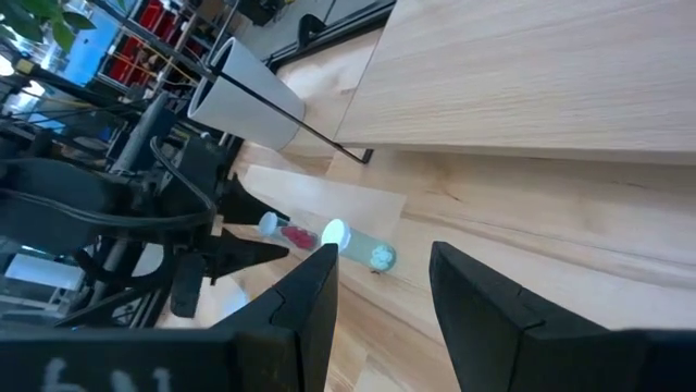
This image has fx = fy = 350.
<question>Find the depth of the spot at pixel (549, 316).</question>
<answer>I'd estimate 0.06 m.</answer>
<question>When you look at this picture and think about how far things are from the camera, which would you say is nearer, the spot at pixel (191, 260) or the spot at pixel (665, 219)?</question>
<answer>It's the spot at pixel (665, 219).</answer>
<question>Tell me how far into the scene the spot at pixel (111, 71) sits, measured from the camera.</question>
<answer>Depth: 4.21 m.</answer>
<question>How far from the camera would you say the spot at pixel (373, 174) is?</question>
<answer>Roughly 0.36 m.</answer>
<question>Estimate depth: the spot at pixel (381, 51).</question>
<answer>The camera is 0.35 m from the spot at pixel (381, 51).</answer>
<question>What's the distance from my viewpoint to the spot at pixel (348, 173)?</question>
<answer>It's roughly 0.39 m from the lens.</answer>
